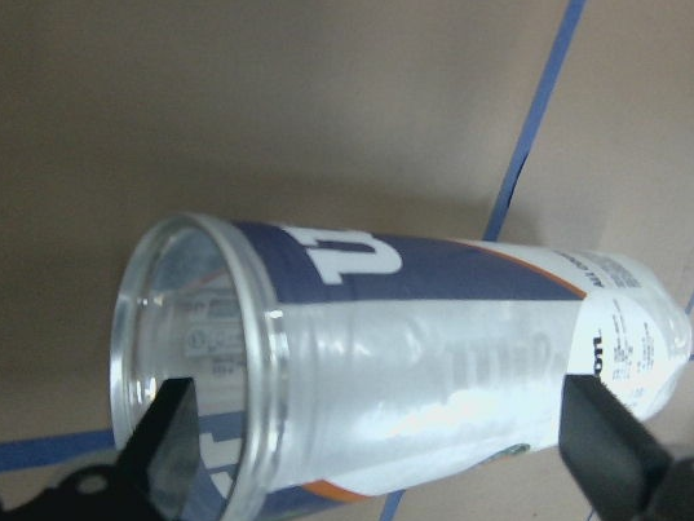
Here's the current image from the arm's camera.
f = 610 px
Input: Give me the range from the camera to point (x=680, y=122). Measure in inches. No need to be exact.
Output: around 12 inches
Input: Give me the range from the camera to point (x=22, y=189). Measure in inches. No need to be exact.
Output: around 5 inches
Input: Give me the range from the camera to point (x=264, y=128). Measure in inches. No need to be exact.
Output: around 7 inches
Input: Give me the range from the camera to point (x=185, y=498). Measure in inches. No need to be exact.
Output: around 5 inches
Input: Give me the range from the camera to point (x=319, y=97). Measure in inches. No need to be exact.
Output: around 7 inches
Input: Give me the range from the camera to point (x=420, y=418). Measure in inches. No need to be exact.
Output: around 6 inches
